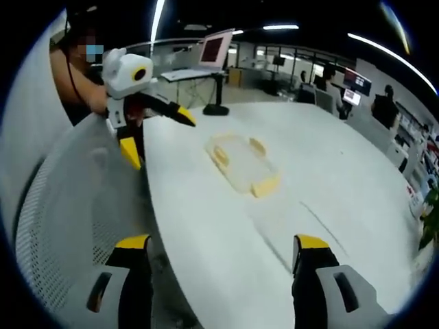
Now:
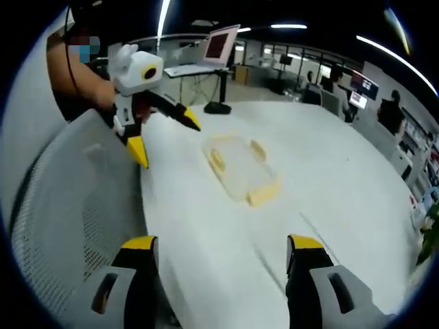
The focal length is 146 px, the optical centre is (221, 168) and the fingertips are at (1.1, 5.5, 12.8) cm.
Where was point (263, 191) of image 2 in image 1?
[265, 184]
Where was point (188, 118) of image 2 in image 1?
[183, 115]
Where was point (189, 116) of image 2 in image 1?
[184, 114]
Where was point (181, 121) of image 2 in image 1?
[175, 119]
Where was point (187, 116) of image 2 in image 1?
[181, 113]
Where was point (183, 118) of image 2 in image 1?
[177, 116]
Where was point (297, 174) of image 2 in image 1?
[296, 168]
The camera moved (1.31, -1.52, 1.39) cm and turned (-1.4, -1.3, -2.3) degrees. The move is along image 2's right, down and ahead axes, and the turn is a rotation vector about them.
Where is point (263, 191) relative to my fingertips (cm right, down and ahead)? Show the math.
Match in image 1: (265, 184)
Lens distortion: small
Without the rotation = (265, 184) rotated by (1.4, 1.3, 2.3) degrees = (268, 182)
Shift in y = 182 - 191 = -9 px, too small to triangulate
Depth by eye ≈ 25.6 cm
Right of the camera ≈ 7.7 cm
Down from the camera ≈ 4.3 cm
From the fingertips = (right, down, depth) - fingertips = (7.7, 4.3, 25.6) - (1.1, 5.5, 12.8) = (6.6, -1.2, 12.8) cm
Between the fingers? no
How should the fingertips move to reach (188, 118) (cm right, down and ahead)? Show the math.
Match in image 1: (183, 115)
Lens distortion: small
Without the rotation = (183, 115) rotated by (1.4, 1.3, 2.3) degrees = (188, 110)
Shift in y = 110 - 118 = -8 px, too small to triangulate
Depth by eye ≈ 25.2 cm
Right of the camera ≈ -6.0 cm
Down from the camera ≈ -9.0 cm
From the fingertips = (right, down, depth) - fingertips = (-6.0, -9.0, 25.2) - (1.1, 5.5, 12.8) = (-7.1, -14.5, 12.4) cm
Between the fingers? no
